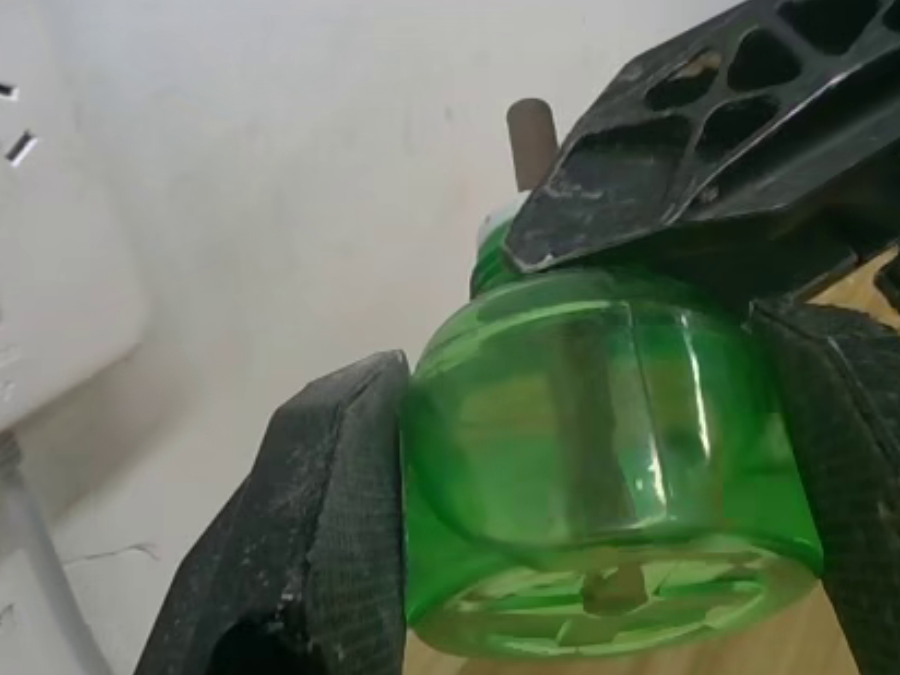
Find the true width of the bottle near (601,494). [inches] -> 1.7 in.
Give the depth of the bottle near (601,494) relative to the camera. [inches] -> 3.3 in.
